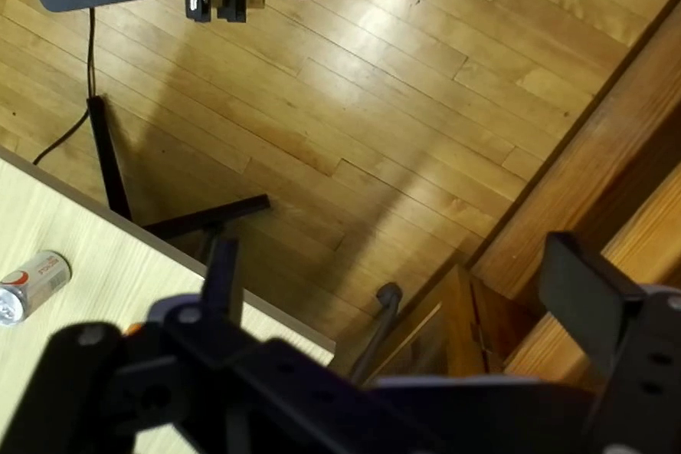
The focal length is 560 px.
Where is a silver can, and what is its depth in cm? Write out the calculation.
Location: (21, 291)
Edge pixels: (14, 271), (40, 304)
Size in the image = √((40 − 14)² + (304 − 271)²) = 42 px
Physical size ≈ 5.2 cm
Distance from the camera = focal length × physical size ÷ size in the image = 560 × 5.2 ÷ 42 = 69.3 cm
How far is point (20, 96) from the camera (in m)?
1.348
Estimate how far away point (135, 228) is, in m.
0.726
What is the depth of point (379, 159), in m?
1.282
